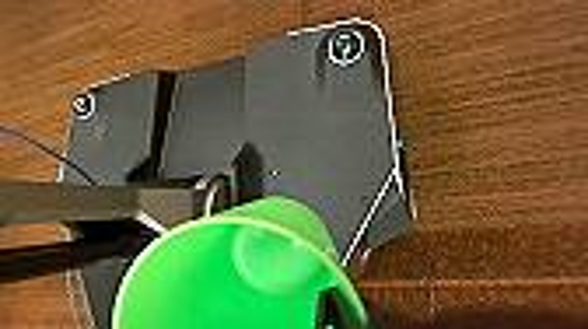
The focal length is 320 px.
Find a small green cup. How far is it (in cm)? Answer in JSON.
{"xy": [236, 271], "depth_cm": 17.8}
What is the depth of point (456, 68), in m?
0.57
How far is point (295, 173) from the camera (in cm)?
46.5
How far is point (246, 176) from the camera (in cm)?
48.4
